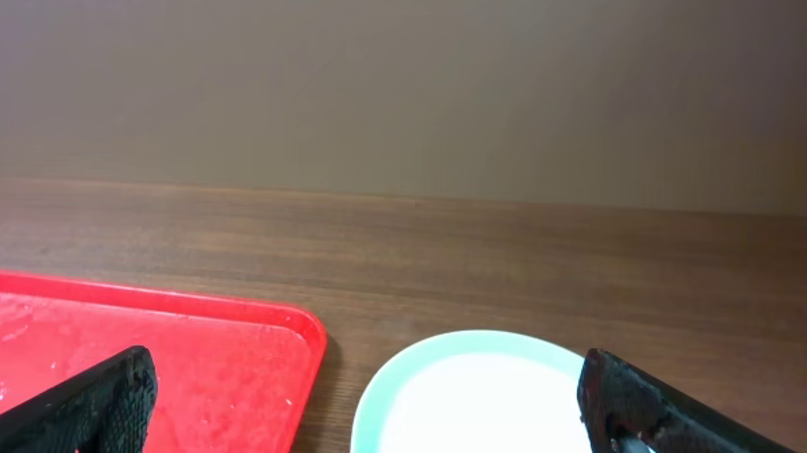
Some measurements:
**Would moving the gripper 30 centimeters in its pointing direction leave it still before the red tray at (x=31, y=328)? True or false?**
false

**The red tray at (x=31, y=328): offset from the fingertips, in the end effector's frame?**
Go 28.9 centimeters to the left, 18.0 centimeters down and 22.4 centimeters forward.

